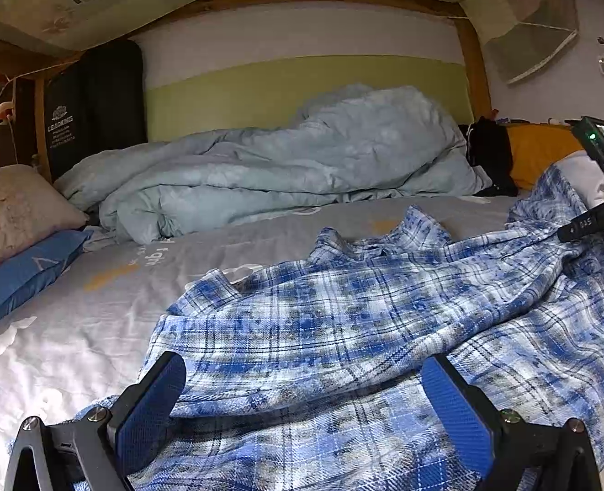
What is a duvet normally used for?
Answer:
It is normally used to keep a person warm while they sleep.
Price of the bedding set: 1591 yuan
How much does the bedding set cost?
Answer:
The bedding set costs 1591 yuan.
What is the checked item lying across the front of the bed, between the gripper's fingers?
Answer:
It is a blue and white plaid shirt or similar piece of cloth.
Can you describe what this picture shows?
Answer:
A gripper's two fingers reach toward a rumpled blue and white plaid cloth on a bed with a grey sheet, with a bunched-up pale blue duvet behind it and pillows at the left.
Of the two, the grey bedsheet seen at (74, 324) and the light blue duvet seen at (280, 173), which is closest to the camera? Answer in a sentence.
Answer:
The grey bedsheet is closest.
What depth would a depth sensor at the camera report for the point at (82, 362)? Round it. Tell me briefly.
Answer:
Roughly 22 centimetres from the viewpoint.
